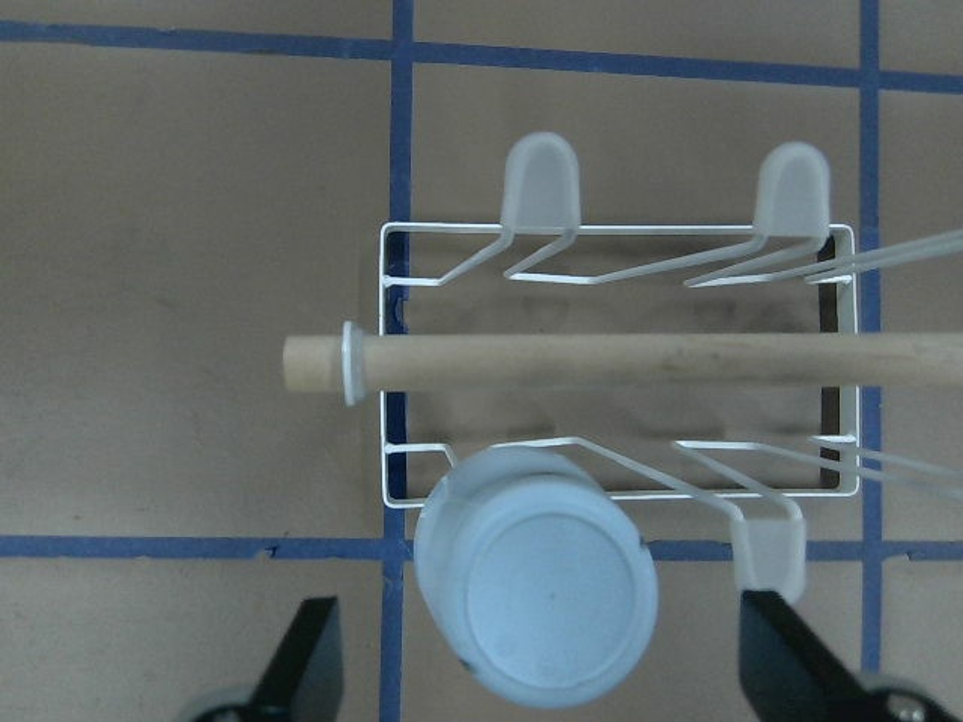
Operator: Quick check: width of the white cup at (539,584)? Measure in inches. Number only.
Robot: 2.2
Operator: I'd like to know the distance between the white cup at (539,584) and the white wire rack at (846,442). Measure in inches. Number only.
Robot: 9.4
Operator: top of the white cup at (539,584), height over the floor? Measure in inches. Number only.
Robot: 6.4
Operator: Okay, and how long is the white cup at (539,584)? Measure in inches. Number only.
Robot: 3.1
